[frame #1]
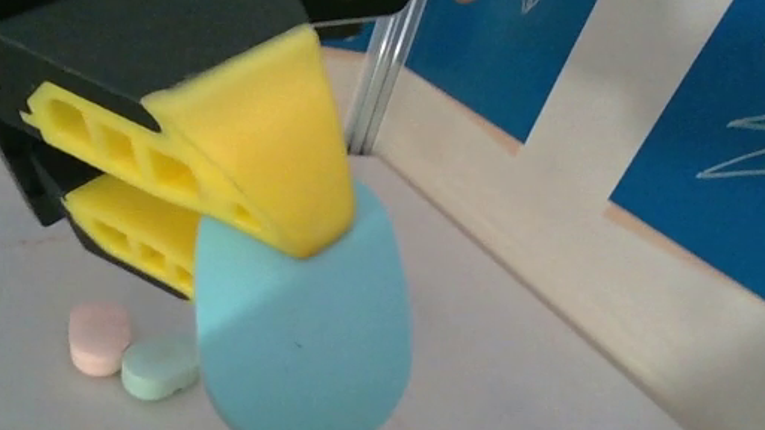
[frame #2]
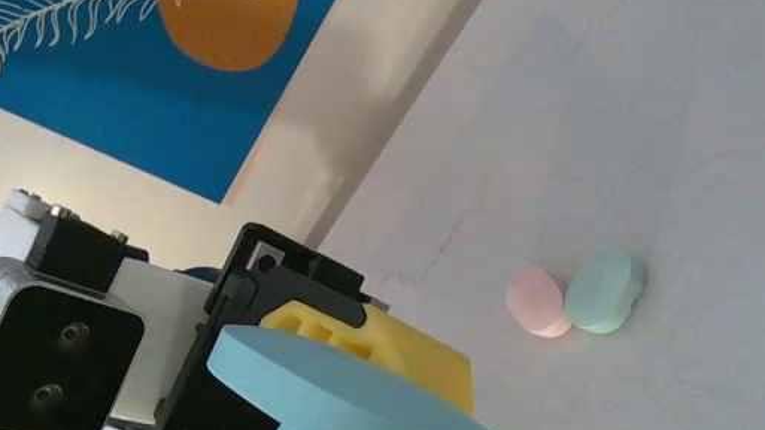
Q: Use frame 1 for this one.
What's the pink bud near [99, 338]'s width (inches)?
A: about 1.6 inches
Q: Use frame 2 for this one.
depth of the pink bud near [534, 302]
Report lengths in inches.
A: about 17.3 inches
